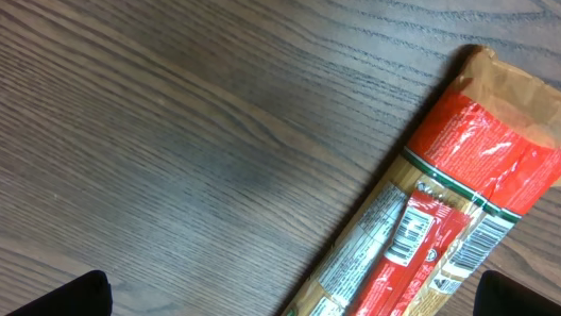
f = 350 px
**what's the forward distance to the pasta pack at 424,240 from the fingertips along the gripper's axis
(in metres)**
0.084 m.

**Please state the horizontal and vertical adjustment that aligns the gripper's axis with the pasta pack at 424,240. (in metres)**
Right: 0.077 m, down: 0.048 m.

